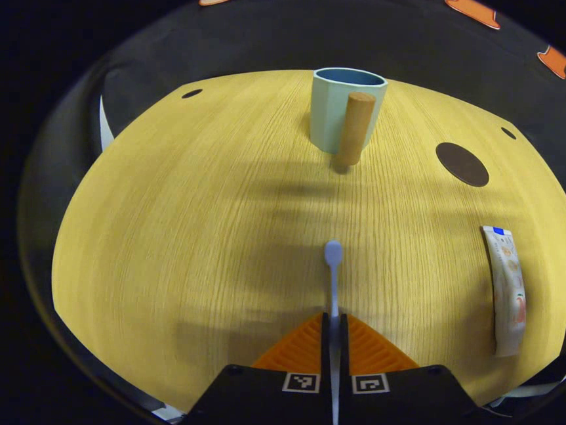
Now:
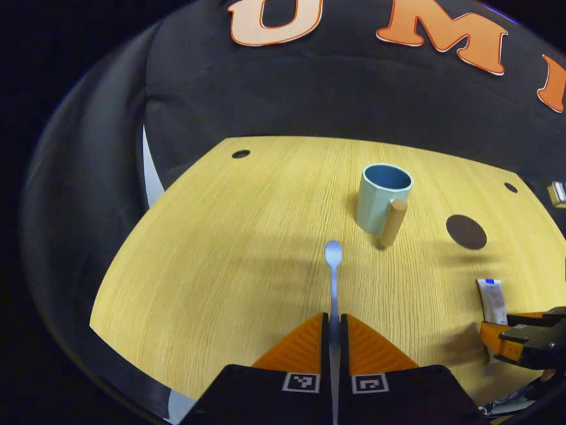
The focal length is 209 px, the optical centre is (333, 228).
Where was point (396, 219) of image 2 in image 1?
[358, 116]
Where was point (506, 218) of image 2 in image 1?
[508, 161]
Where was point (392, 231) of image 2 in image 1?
[354, 139]
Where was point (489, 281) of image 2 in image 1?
[498, 231]
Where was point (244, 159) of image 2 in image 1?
[195, 96]
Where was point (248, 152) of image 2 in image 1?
[200, 90]
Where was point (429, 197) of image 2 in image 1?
[412, 121]
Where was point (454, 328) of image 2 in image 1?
[452, 297]
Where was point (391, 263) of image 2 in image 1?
[356, 191]
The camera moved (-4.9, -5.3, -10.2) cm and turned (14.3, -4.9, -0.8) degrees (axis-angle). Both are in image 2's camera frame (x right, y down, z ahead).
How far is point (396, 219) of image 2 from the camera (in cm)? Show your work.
Same point in image 1: (358, 116)
Lens distortion: too large to triangulate
Depth ≈ 27.7 cm
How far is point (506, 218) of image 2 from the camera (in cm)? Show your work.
Same point in image 1: (508, 161)
Lens distortion: too large to triangulate
Depth ≈ 41.8 cm
